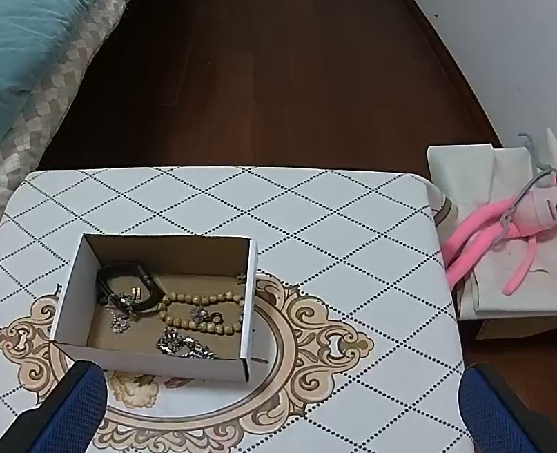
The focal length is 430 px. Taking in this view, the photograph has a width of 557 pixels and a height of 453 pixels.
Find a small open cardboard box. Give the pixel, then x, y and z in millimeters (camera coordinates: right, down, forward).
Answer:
(75,289), at (-198, 60, 380)

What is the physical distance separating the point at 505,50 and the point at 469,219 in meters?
0.60

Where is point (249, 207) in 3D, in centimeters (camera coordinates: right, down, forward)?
(-3.5, -2.3, 50.9)

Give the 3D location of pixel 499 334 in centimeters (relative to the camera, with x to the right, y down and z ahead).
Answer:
(46.4, 22.3, 79.0)

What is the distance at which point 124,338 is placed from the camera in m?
0.41

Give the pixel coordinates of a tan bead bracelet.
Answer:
[203, 310]

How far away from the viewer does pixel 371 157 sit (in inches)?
46.97

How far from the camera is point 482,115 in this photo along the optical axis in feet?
3.99

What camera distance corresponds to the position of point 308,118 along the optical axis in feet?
4.22

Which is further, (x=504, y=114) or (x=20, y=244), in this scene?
(x=504, y=114)

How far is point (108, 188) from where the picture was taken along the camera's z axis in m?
0.53

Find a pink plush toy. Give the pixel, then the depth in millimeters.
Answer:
[544,210], 740 millimeters

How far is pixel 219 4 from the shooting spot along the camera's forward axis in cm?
176.6

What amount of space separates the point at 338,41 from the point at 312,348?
146.7 cm

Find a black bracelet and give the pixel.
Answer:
(123, 282)

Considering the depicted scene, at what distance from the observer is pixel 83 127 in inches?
49.32

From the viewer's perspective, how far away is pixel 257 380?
0.39 m

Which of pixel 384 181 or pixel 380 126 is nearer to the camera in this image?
pixel 384 181

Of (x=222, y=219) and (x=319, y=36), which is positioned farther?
(x=319, y=36)

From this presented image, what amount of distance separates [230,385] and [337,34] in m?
1.57

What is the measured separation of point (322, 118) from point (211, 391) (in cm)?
105.0
